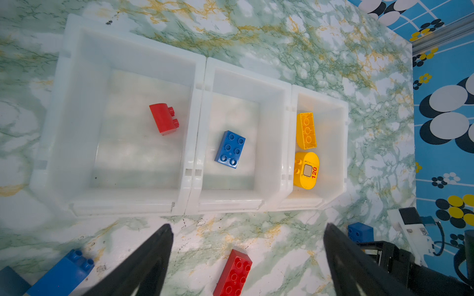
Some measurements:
**Looking from the camera, on which side of the blue brick at <229, 151> would you fail to find the rounded yellow lego at <306, 159>, right or left?
1: right
2: left**
2

**With the photo rotated by one half turn, is the rounded yellow lego at <306, 159> to the right or left of the blue brick at <229, 151>?
1: right
2: left**
2

